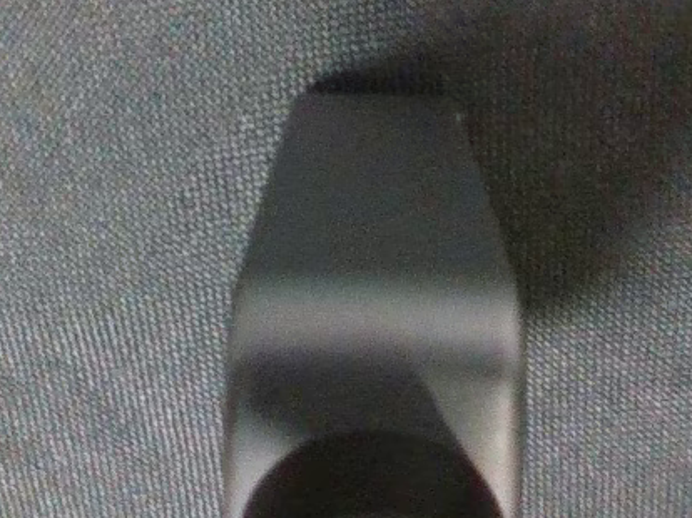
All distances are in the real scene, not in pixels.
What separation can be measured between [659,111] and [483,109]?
0.114 feet

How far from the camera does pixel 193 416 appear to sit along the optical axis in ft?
0.777

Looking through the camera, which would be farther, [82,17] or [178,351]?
[178,351]

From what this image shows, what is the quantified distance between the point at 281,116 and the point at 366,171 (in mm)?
61

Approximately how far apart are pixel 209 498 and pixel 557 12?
0.452 ft

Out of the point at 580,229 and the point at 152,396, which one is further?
the point at 152,396

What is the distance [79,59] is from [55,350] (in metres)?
0.067

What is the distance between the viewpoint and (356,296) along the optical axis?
4.54 inches

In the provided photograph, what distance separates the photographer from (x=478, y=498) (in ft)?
0.345

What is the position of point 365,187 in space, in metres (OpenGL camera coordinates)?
(0.003, 0.010, -0.145)

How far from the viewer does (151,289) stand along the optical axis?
0.224 metres

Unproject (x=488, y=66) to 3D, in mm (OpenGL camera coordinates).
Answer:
(28, 39, -203)

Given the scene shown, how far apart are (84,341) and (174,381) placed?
2.2 centimetres

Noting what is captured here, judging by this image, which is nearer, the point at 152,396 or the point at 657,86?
the point at 657,86

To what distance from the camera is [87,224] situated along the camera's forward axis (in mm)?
219

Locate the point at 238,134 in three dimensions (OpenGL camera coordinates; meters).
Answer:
(-0.022, 0.026, -0.210)

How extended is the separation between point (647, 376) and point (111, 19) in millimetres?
138

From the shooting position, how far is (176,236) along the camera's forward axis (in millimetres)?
220

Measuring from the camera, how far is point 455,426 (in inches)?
4.47

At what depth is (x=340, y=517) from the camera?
0.314ft

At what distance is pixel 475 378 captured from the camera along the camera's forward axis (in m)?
0.113
